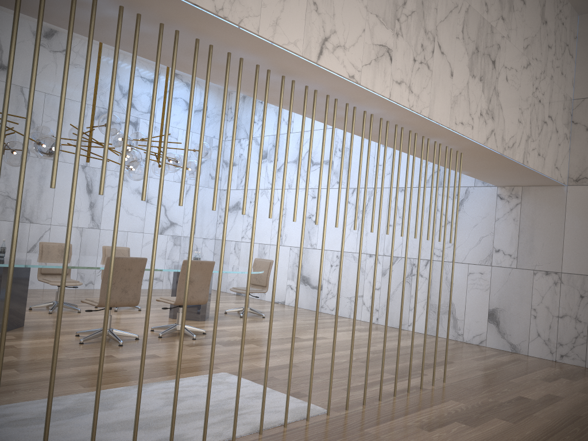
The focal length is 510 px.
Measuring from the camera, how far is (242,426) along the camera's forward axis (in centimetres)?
353

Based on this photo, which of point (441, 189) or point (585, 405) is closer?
point (585, 405)

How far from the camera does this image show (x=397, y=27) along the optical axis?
13.1ft

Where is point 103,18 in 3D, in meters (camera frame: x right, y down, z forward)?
(-1.09, -1.16, 2.93)

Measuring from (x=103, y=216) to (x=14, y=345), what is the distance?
5642mm

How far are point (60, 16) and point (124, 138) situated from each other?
94 cm

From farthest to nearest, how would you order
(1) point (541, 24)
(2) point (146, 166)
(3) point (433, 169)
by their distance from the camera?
(1) point (541, 24)
(3) point (433, 169)
(2) point (146, 166)

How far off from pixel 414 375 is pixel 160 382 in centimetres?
276

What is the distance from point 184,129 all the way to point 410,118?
8.44 metres

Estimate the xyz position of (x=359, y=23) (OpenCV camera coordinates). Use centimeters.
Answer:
(47, -141, 366)

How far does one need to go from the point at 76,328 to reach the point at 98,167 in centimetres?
497

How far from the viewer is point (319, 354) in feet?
20.3

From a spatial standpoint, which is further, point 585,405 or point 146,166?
point 585,405

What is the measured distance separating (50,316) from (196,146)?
3161 millimetres

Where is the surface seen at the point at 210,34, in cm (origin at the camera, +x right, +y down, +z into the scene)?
(-50, -110, 302)

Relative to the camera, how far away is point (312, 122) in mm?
3733

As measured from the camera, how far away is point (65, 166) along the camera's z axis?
10.0 metres

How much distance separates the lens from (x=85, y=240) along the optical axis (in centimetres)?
1038

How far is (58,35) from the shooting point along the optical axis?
9.87m

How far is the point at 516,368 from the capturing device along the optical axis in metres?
6.45

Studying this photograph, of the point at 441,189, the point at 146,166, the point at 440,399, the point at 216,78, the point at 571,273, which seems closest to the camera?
the point at 146,166

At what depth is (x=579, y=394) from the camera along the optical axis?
5.38 metres

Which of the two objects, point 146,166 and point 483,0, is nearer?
point 146,166
